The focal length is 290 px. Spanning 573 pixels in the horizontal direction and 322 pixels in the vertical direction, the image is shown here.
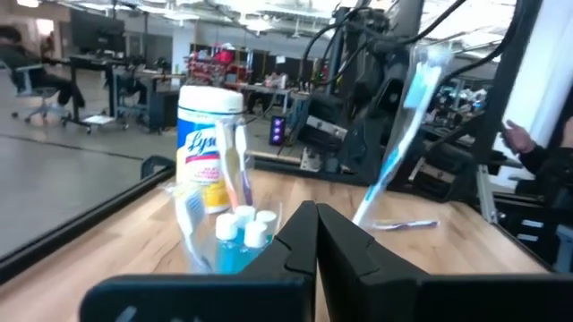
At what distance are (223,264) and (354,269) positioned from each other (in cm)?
28.7

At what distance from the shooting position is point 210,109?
1.522 feet

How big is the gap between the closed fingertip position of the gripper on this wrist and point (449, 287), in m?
0.07

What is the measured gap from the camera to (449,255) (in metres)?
0.50

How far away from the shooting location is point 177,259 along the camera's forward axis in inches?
15.28

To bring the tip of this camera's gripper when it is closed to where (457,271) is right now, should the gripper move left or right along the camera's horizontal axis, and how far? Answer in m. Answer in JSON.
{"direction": "right", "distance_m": 0.255}

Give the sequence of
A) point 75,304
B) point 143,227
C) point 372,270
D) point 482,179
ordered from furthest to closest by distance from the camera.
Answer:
point 482,179, point 143,227, point 75,304, point 372,270

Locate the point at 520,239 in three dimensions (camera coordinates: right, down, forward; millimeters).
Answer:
(622, 202, 770)

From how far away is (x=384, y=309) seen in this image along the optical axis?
0.157ft

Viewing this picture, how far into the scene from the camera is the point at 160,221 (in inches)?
18.51

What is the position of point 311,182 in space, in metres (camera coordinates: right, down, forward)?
(0.057, 0.046, 0.747)

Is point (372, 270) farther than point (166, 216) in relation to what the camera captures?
No

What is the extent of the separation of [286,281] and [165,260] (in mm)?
401

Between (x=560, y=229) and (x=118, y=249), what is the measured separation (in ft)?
3.37

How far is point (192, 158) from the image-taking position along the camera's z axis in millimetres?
490

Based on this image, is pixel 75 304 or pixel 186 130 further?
pixel 186 130

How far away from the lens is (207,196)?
510 millimetres

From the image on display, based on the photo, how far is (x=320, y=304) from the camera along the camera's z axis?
1.142 ft

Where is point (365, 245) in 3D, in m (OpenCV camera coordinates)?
(0.019, 0.020, 0.071)

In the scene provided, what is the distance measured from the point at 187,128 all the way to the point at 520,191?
2.985ft

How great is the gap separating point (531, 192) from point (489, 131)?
27.4cm

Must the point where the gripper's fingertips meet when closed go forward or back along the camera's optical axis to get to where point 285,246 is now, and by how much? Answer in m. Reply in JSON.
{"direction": "back", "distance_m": 0.039}

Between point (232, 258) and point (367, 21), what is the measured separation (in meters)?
0.47

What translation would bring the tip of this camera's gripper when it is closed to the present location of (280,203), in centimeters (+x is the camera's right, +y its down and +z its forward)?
(-2.7, 6.2, 49.3)

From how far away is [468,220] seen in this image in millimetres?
655

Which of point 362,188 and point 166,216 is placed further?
point 362,188

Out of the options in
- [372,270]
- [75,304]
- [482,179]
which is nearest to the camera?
[372,270]
